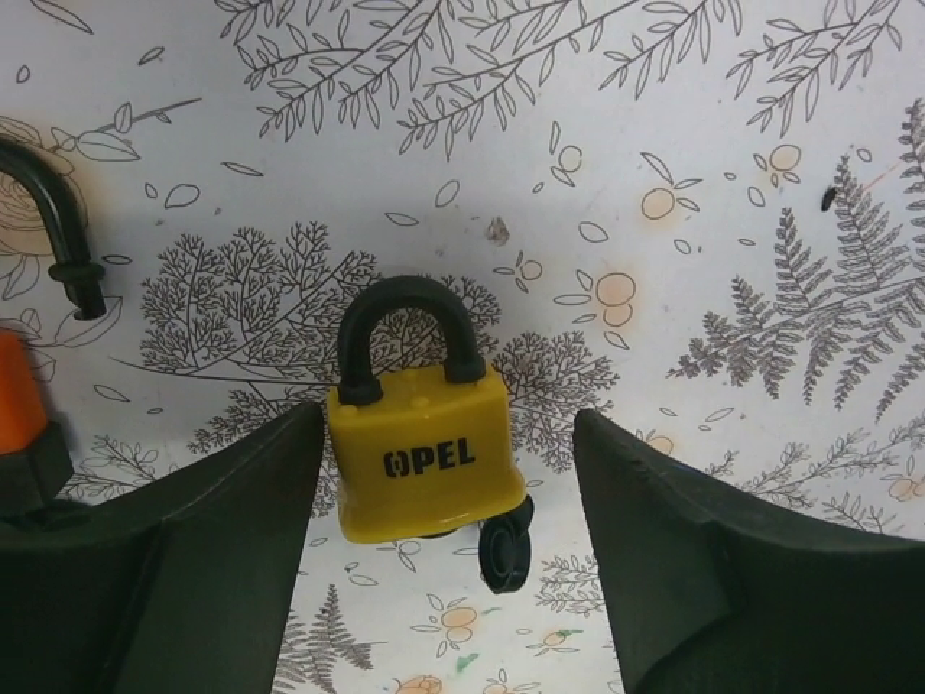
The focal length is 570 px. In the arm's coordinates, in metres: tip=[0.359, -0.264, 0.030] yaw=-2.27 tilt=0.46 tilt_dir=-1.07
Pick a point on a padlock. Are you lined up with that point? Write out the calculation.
Padlock: at (419, 434)
Spot straight below the gripper: (446, 420)
Offset right in the picture ≈ -0.009 m
Offset up in the picture ≈ 0.006 m, ignoring height (the point only appears below the landing spot because of the viewpoint)
Picture right, in the arm's axes = (cos(yaw), sin(yaw)) = (cos(-2.27), sin(-2.27)) = (-0.644, -0.765)
Picture up, in the arm's axes = (-sin(yaw), cos(yaw)) = (0.765, -0.644)
Move = offset right × picture right + offset up × picture up = -0.009 × (-0.644, -0.765) + 0.006 × (0.765, -0.644) = (0.010, 0.003) m
Target = tip + move = (0.359, -0.264) + (0.010, 0.003) = (0.369, -0.261) m
Distance to move = √(0.010² + 0.003²) = 0.010 m
Lined up (within 0.02 m)? 0.010 < 0.02, so yes
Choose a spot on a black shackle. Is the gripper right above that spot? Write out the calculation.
Black shackle: at (390, 295)
Spot straight below the gripper: (446, 420)
Offset right in the picture ≈ -0.013 m
Offset up in the picture ≈ 0.036 m
Picture right, in the arm's axes = (cos(yaw), sin(yaw)) = (cos(-2.27), sin(-2.27)) = (-0.644, -0.765)
Picture up, in the arm's axes = (-sin(yaw), cos(yaw)) = (0.765, -0.644)
Move = offset right × picture right + offset up × picture up = -0.013 × (-0.644, -0.765) + 0.036 × (0.765, -0.644) = (0.036, -0.013) m
Target = tip + move = (0.359, -0.264) + (0.036, -0.013) = (0.395, -0.277) m
Distance to move = √(0.036² + (-0.013)²) = 0.038 m
Lined up (within 0.02 m)? 0.038 ≥ 0.02, so no
